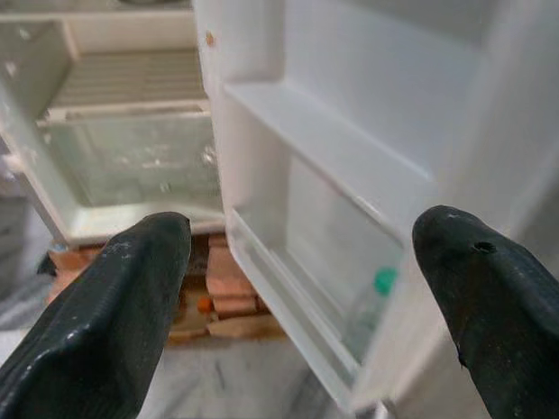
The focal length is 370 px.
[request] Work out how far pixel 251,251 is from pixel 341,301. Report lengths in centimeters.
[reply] 19.9 centimeters
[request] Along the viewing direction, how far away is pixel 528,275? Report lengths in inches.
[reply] 2.6 inches
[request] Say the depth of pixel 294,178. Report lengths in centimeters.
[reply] 53.7 centimeters
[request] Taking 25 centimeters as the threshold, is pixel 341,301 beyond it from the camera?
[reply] yes
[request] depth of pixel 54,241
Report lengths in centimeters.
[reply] 79.5 centimeters
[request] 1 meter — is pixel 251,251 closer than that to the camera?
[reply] yes
